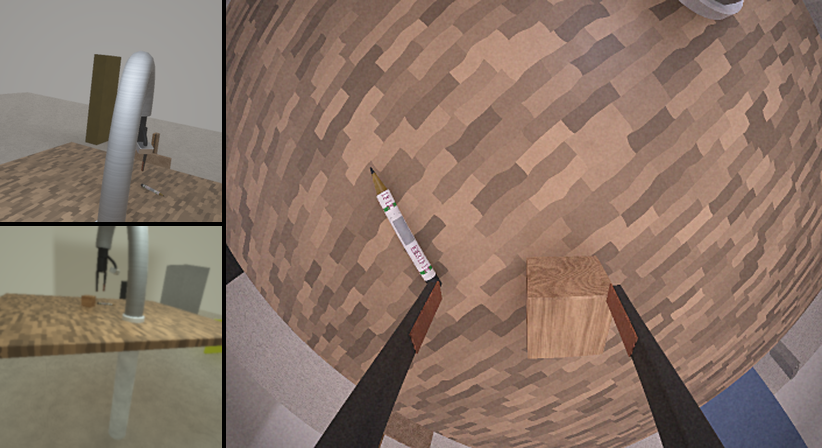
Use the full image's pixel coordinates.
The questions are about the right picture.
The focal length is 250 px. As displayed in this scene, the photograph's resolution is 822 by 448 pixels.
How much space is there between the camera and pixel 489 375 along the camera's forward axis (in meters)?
0.238

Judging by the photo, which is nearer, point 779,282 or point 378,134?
point 378,134

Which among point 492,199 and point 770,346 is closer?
point 492,199

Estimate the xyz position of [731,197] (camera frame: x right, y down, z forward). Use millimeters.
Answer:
(187, -25, 173)

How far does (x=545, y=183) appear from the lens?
171mm

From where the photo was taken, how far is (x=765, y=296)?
217mm

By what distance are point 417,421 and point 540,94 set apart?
1.490 feet

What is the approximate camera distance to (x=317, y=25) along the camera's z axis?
0.118 meters

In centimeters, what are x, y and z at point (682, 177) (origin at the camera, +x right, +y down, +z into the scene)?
(12.3, -3.6, 16.9)

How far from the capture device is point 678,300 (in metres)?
0.208

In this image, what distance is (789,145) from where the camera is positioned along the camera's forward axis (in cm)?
15.3

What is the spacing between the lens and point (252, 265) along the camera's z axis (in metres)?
0.198

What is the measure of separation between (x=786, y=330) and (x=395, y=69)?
66.4 centimetres

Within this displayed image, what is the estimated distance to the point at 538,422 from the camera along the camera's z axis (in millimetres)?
279

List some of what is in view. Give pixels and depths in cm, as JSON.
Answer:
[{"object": "cube", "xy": [566, 306], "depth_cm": 14.1}, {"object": "pen", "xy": [403, 230], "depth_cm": 17.1}]

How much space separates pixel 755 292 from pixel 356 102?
45.4 cm

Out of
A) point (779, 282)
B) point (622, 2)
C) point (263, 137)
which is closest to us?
point (622, 2)

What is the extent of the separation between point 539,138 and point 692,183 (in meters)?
0.127
